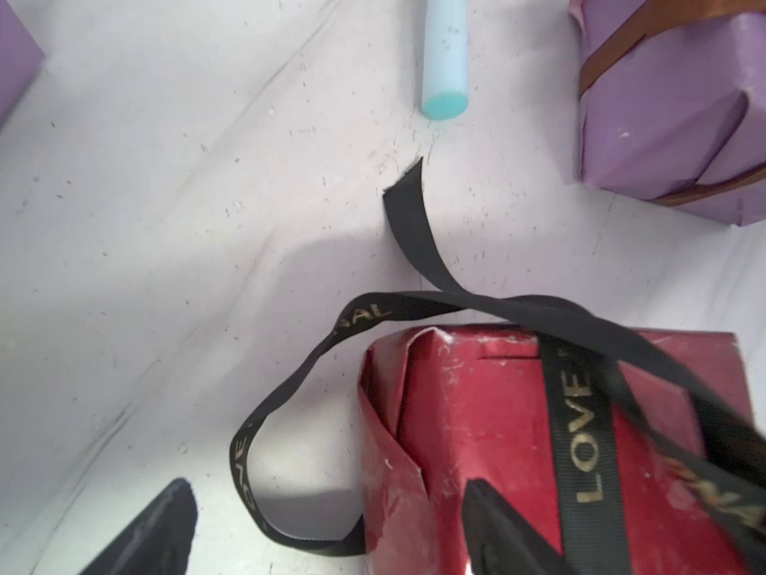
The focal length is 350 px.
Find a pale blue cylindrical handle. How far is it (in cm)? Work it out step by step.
Location: (446, 58)
Opposite edges: (423, 57), (467, 57)
Apparent size = 467 - 423 = 44 px
Actual size ~ 2.4 cm
Depth = focal length * actual size / apparent size = 350 * 2.4 / 44 = 19.1 cm
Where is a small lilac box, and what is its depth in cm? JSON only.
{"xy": [707, 103], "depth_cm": 16.4}
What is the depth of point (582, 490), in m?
0.110
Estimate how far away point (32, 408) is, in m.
0.148
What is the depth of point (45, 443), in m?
0.147
